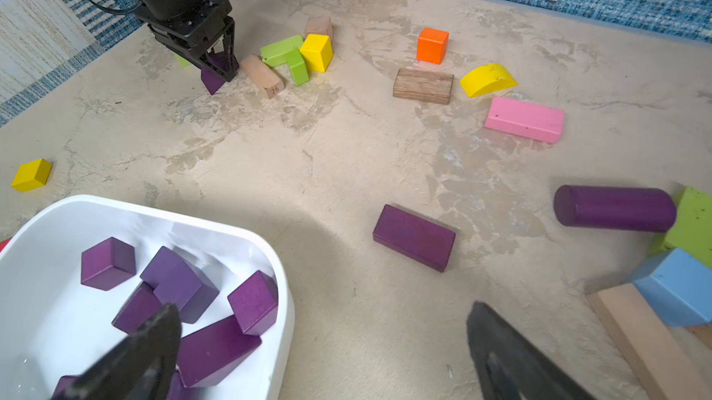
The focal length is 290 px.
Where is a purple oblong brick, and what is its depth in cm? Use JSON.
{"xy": [413, 237], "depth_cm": 23.4}
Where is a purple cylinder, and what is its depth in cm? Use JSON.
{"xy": [615, 207], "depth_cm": 20.8}
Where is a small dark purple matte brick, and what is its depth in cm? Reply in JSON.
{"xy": [212, 81], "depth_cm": 38.2}
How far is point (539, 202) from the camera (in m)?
0.246
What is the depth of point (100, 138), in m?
0.385
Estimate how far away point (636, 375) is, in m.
0.181
